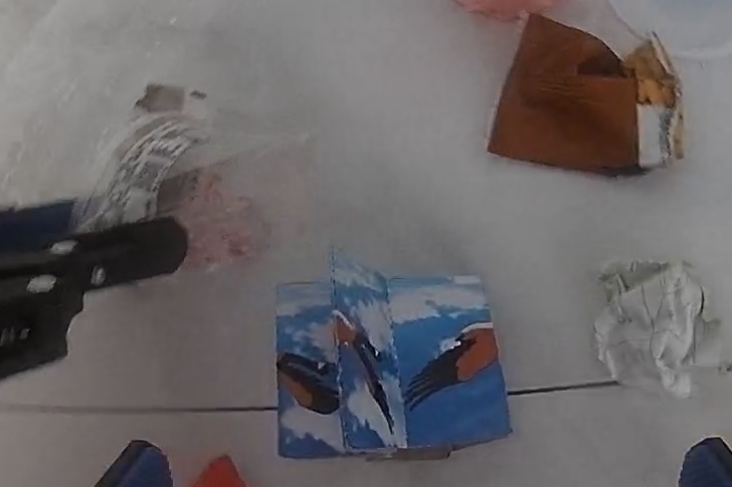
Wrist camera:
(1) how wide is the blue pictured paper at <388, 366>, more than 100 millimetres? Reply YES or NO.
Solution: NO
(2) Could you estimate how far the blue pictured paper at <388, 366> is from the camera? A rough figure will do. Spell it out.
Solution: one hundred sixty-five millimetres
